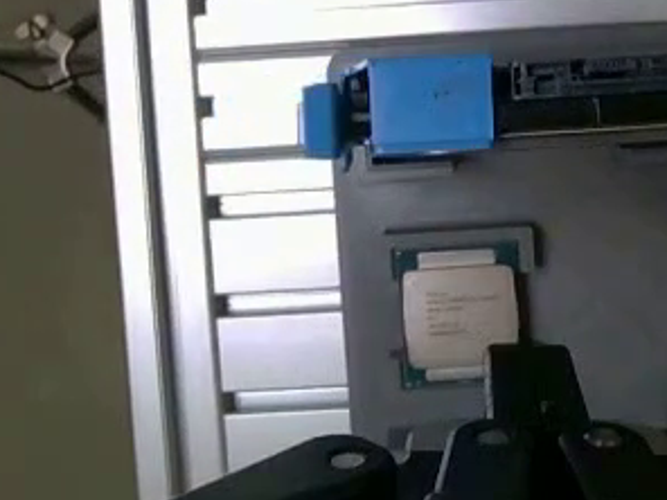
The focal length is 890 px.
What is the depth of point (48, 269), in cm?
117.8
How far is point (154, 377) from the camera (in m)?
0.344
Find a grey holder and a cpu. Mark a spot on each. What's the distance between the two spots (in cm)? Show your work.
Grey holder: pixel (638, 293), depth ≈ 33.8 cm
Cpu: pixel (458, 316), depth ≈ 32.3 cm
Gap across the image ≈ 6.9 cm
Depth gap = 33.8 − 32.3 = 1.5 cm
Distance = √(gap across the image² + depth gap²) = √(6.9² + 1.5²) = 7.1 cm
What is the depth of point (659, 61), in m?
0.190
